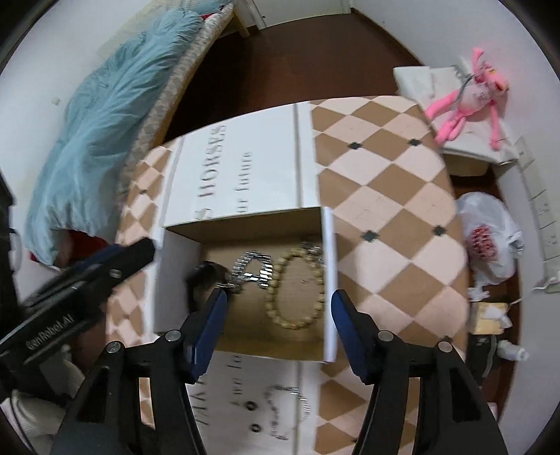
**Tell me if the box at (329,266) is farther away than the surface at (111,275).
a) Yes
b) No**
a)

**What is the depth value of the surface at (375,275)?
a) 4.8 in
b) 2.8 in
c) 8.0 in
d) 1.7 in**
c)

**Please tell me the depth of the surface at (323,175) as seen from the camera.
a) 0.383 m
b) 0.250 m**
b)

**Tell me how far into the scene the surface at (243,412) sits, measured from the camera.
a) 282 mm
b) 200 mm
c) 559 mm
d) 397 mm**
b)

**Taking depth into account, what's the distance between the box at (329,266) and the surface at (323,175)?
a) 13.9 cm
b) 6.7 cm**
a)

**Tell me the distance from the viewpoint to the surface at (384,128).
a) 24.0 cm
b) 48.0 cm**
a)

